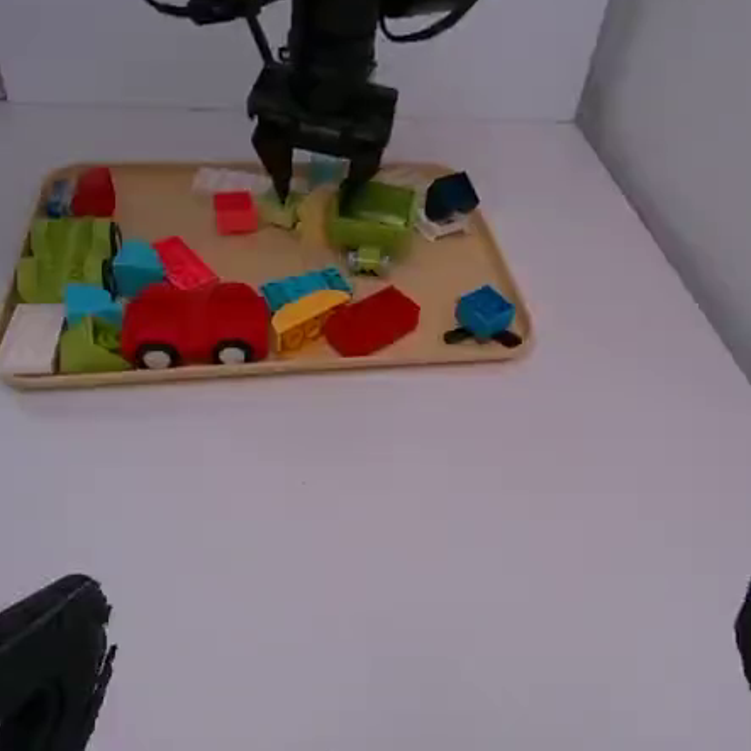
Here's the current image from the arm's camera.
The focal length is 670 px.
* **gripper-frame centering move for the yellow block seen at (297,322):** 9 centimeters left, then 10 centimeters down
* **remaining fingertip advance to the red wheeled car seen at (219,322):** 34 centimeters
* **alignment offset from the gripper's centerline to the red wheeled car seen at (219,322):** 14 centimeters left, then 9 centimeters down
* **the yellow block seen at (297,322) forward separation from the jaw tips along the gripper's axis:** 35 centimeters
